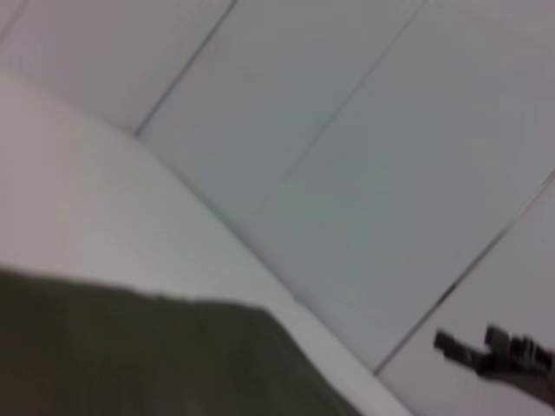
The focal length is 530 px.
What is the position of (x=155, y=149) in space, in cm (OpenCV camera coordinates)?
(-27.3, -14.7, 125.0)

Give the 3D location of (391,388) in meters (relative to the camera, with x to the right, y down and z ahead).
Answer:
(0.199, 0.295, 0.883)

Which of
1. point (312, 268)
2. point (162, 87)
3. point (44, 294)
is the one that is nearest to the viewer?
point (44, 294)

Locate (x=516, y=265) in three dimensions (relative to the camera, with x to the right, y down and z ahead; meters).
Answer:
(0.384, 0.085, 0.836)

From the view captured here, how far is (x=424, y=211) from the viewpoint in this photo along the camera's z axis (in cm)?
92.3

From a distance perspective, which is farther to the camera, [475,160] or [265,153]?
[265,153]

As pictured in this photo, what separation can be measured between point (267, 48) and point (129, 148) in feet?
1.219

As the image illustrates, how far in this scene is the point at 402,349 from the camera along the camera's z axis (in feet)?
2.923

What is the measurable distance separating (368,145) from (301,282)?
11.42 inches

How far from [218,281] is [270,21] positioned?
0.675 meters

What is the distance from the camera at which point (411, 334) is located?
889mm

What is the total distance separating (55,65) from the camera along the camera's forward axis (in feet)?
3.404

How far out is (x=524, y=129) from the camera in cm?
87.5

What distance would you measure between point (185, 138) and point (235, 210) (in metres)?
0.233

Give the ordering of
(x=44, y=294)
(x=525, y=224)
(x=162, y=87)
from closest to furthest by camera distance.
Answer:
1. (x=44, y=294)
2. (x=525, y=224)
3. (x=162, y=87)

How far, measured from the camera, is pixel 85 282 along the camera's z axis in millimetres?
476

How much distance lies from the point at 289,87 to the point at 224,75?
6.89 inches

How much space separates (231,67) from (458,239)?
2.083 feet

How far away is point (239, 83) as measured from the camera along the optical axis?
118.2cm

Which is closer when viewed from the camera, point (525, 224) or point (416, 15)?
point (525, 224)

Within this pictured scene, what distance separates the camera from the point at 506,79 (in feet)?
2.979

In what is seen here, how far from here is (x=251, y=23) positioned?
3.939 ft
